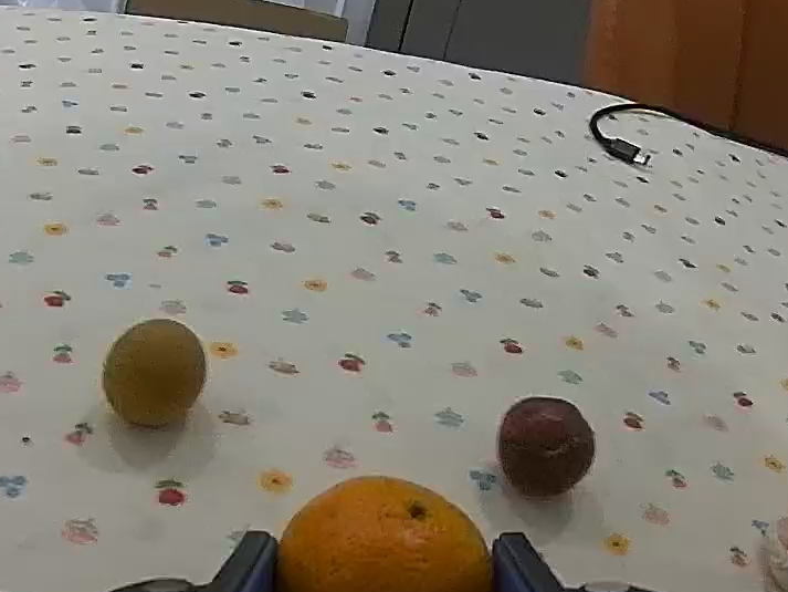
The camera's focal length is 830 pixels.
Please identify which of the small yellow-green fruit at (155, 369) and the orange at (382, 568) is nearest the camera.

the orange

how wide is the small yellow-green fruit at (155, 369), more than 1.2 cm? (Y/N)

Y

